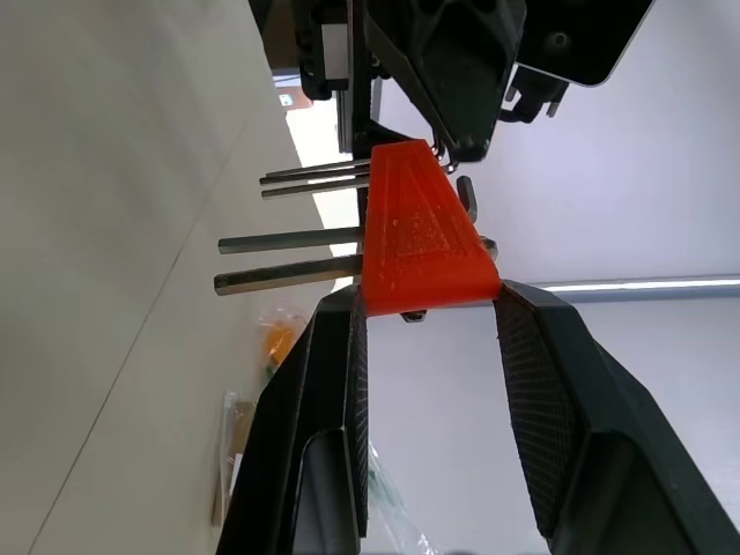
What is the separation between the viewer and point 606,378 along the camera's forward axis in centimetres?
6.4

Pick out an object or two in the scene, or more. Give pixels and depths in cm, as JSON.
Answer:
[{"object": "hex key holder", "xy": [422, 237], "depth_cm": 10.7}]

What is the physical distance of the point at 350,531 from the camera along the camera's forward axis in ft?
0.215

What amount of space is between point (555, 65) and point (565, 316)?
0.360ft

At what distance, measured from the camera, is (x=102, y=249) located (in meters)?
0.307

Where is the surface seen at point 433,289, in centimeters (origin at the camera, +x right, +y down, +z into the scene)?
(1.5, 0.3, 9.7)

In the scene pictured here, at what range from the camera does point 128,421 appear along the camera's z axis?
31.3 centimetres

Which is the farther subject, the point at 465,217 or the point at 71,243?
the point at 71,243

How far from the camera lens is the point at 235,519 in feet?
0.182

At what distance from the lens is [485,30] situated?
11.1cm

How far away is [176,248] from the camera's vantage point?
1.290 ft

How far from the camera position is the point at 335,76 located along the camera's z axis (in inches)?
5.95

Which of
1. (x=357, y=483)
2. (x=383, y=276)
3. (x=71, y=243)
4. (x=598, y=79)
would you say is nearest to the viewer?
(x=357, y=483)

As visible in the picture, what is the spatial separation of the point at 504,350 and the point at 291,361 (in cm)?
4.5

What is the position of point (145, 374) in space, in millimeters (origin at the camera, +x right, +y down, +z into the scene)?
(-161, 71, 334)

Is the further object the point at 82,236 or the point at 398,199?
the point at 82,236

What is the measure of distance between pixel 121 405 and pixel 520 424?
0.305 meters

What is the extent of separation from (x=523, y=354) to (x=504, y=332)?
12 millimetres
